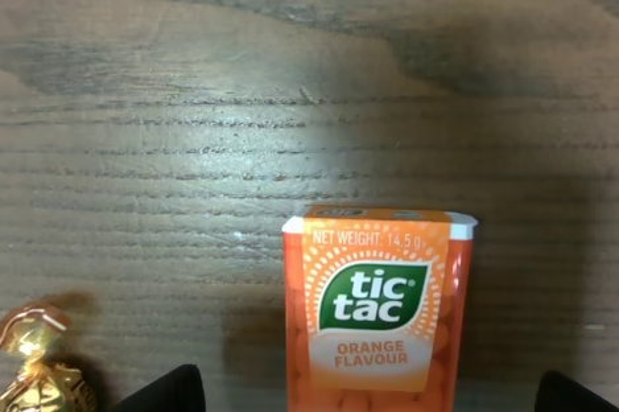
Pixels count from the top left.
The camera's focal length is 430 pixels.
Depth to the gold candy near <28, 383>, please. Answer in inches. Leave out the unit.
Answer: 3.9
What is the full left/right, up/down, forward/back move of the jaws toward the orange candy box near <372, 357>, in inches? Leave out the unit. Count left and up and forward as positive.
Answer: [-0.1, 0.6, -0.1]
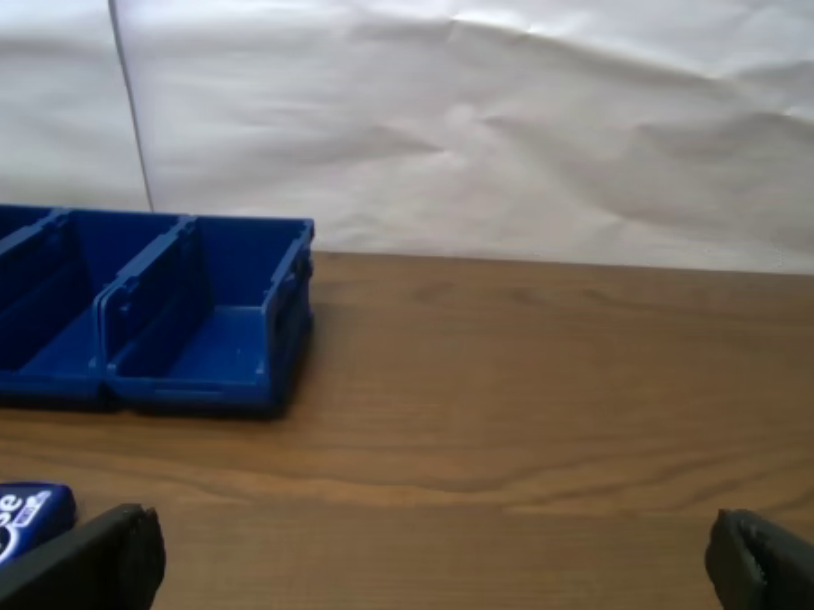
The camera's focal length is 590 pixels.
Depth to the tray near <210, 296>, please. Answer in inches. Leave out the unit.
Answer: 19.0
